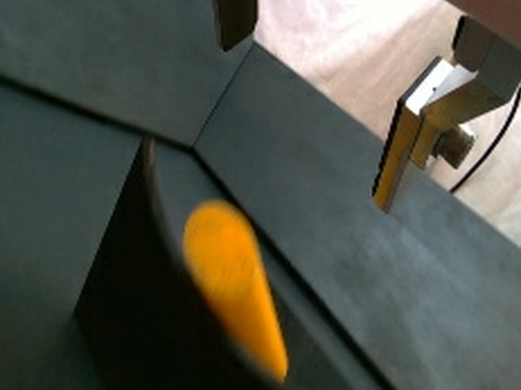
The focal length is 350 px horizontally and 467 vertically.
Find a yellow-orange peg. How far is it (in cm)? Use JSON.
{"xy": [219, 246], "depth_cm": 13.1}
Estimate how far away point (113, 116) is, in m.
0.372
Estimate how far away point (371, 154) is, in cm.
45.6
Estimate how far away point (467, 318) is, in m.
0.333
